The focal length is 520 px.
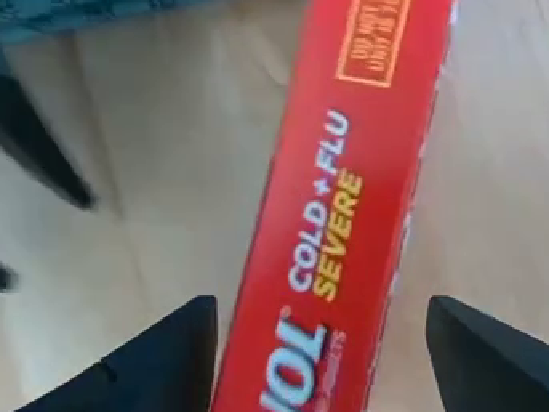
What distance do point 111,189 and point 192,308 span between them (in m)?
0.07

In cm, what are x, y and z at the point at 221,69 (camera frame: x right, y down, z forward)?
(-1.6, -4.0, 15.7)

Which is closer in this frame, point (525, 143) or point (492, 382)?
point (492, 382)

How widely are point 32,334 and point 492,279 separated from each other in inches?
5.31

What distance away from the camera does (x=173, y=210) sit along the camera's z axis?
0.15 m

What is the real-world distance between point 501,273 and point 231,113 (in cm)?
8.8

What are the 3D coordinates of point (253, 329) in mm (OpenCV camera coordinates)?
(-4, 21, 87)

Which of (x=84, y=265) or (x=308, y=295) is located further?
(x=84, y=265)

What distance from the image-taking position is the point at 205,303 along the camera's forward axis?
9.9cm

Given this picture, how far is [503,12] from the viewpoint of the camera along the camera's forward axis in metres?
0.14

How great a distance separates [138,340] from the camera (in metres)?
0.08

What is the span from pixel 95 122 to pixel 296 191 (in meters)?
0.10

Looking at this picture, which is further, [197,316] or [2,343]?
[2,343]

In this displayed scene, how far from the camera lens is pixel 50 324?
0.515 ft

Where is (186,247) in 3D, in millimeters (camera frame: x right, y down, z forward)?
(-26, 12, 152)

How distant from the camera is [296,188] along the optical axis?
0.09 meters

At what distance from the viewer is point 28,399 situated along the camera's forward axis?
15.5 cm

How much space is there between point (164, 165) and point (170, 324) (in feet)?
0.25

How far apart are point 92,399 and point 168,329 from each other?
2.4 centimetres

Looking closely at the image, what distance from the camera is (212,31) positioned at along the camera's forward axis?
0.16m

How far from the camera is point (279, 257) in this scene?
8.9cm
